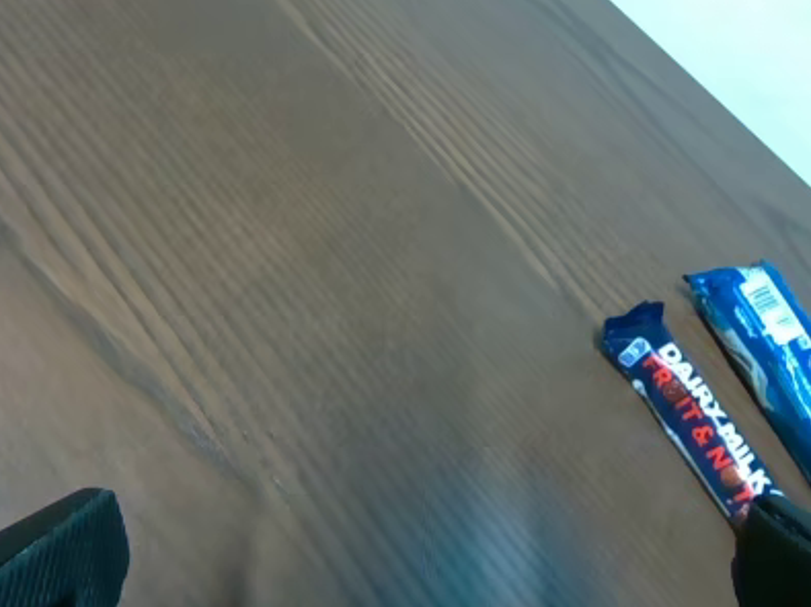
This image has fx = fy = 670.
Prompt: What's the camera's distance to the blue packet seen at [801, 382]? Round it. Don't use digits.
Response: thirty-three centimetres

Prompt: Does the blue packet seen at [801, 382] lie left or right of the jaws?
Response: right

